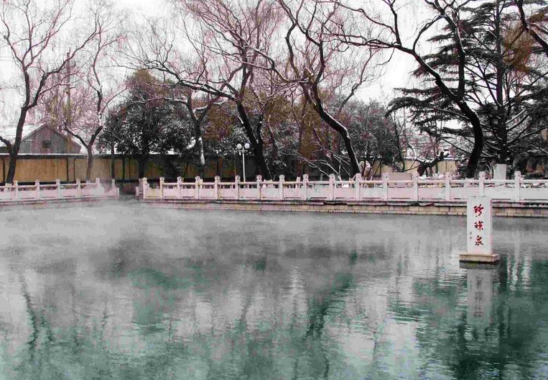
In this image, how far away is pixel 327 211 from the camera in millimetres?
28485

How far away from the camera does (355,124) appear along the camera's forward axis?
140 feet

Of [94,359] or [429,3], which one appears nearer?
[94,359]

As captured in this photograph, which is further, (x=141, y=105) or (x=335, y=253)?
(x=141, y=105)

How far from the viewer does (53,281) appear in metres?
11.3

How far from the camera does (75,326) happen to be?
8157 mm

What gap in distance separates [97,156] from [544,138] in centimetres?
2583

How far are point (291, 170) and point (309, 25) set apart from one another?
732 inches

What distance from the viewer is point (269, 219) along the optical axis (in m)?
25.3

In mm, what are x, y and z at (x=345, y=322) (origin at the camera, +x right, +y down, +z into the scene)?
(826, 1533, 8323)

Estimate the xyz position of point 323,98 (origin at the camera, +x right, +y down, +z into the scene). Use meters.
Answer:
(2.47, -4.53, 35.46)

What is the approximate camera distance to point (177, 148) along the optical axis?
41.9 meters

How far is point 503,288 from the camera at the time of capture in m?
10.5

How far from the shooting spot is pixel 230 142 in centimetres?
4262

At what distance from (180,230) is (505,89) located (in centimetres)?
2034

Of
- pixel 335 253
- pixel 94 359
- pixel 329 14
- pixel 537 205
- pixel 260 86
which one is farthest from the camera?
pixel 260 86

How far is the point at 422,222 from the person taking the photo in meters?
23.2

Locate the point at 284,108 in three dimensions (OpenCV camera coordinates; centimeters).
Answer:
(53, -407, 3539)

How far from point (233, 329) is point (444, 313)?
2668 mm

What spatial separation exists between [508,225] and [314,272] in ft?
35.1

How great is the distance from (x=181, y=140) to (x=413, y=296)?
1294 inches

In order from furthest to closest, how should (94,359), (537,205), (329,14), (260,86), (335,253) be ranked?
(260,86) > (329,14) > (537,205) > (335,253) > (94,359)

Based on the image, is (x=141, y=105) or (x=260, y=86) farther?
(x=141, y=105)
